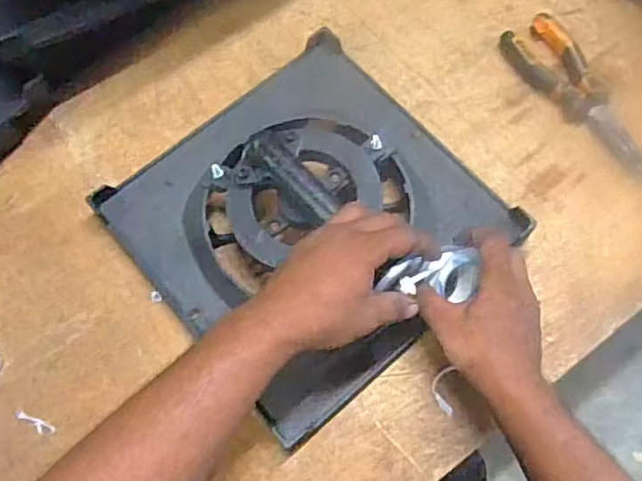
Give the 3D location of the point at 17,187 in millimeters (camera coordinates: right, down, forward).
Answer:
(-305, -54, 632)

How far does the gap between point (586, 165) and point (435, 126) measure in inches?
6.14

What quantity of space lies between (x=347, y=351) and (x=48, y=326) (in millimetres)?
280

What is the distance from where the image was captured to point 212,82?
664 millimetres

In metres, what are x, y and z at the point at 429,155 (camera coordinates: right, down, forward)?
(0.106, -0.084, 0.606)

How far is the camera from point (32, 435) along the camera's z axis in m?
0.550

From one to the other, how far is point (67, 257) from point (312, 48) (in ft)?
1.066

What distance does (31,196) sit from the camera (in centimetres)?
62.7

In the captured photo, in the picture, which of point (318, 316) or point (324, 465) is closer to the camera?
point (318, 316)

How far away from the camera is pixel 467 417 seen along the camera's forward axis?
1.756 feet

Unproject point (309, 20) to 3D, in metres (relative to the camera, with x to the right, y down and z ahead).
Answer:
(-0.012, -0.240, 0.677)

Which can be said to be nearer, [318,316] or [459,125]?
[318,316]

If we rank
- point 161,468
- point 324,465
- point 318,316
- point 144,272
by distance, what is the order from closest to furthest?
point 161,468
point 318,316
point 324,465
point 144,272

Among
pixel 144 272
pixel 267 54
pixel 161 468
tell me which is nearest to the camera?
pixel 161 468

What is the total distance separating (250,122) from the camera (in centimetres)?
63.1

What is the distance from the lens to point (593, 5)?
26.64 inches

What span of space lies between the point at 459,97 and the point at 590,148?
14.2cm

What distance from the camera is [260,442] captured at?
54.3 cm

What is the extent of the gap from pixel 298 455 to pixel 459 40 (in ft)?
1.502

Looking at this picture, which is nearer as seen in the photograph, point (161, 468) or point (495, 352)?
point (161, 468)

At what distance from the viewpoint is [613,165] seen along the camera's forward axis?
23.99 inches

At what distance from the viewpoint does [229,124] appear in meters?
0.631

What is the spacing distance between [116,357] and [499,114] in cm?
44.6
